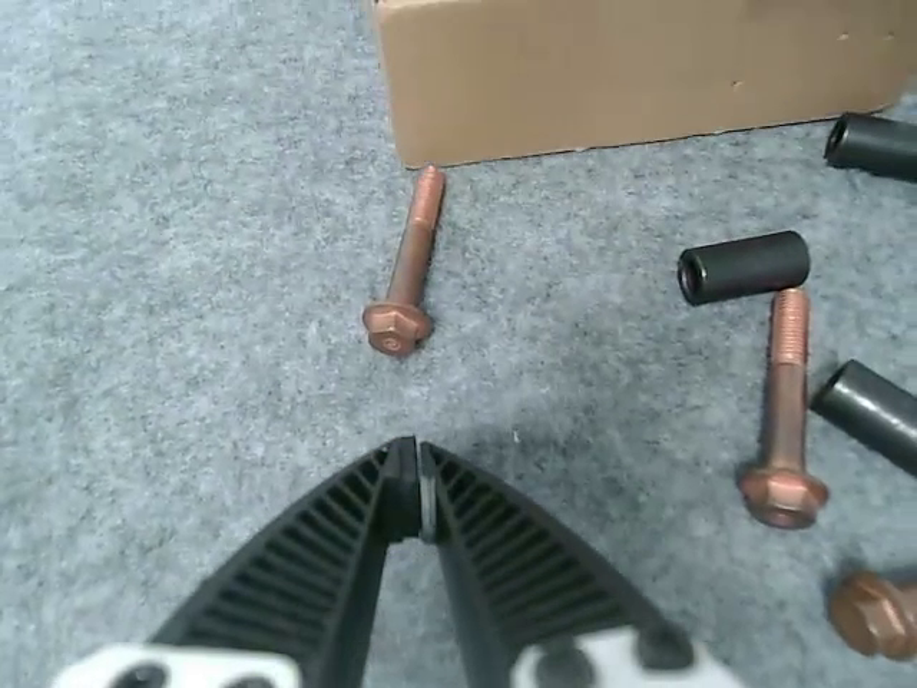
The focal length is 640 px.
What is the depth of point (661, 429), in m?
0.19
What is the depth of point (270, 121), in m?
0.26
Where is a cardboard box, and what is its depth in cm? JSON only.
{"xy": [492, 79], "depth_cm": 20.9}
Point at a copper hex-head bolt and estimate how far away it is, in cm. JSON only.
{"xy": [396, 323], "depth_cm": 19.1}
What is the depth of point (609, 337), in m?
0.20
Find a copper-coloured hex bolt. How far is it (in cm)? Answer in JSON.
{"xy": [870, 609], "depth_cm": 14.9}
